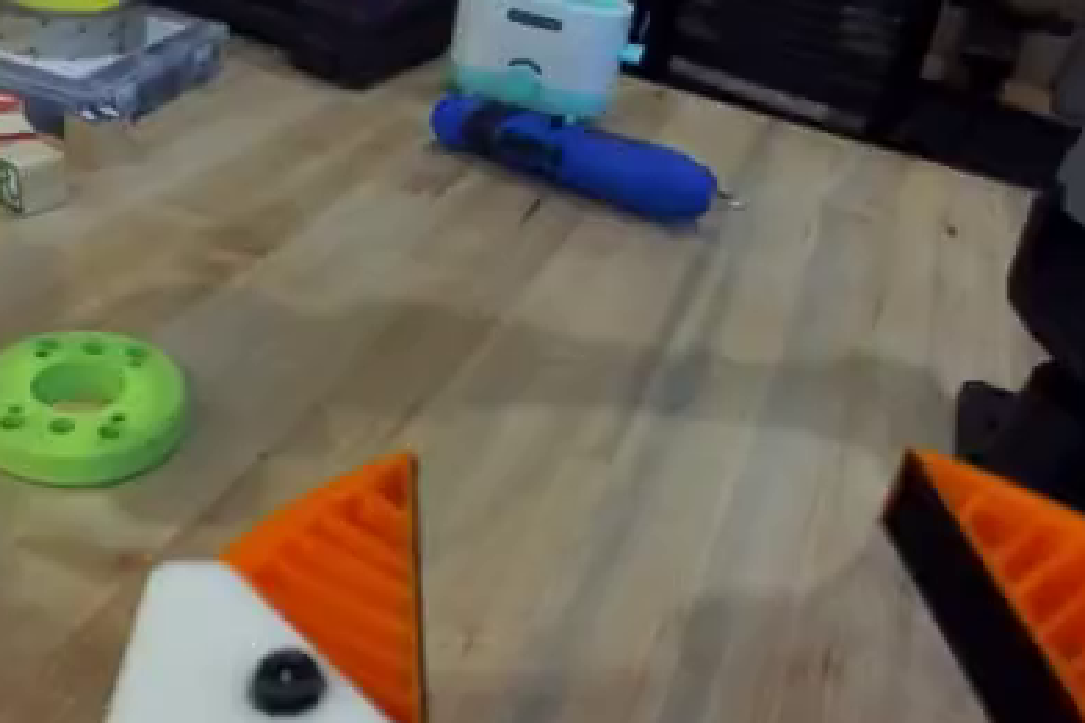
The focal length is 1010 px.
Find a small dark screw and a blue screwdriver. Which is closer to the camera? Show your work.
Small dark screw: pixel (292, 677), depth ≈ 13.5 cm
Blue screwdriver: pixel (640, 178), depth ≈ 66.8 cm
Compare the depths: 13.5 < 66.8
Closer: small dark screw
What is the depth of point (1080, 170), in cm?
38.2
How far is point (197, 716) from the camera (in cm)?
13.2
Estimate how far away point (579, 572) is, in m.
0.407
